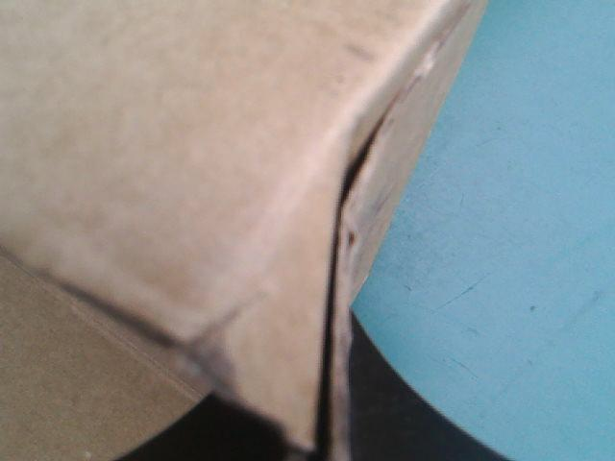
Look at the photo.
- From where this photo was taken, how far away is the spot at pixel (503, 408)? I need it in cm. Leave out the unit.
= 28.1
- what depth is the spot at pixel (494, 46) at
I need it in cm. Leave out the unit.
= 32.7
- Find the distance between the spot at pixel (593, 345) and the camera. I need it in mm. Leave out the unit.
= 285
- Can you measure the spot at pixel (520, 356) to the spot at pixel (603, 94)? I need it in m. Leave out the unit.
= 0.180
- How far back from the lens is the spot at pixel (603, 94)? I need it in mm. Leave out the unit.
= 316
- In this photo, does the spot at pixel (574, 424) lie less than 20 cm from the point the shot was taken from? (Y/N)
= N
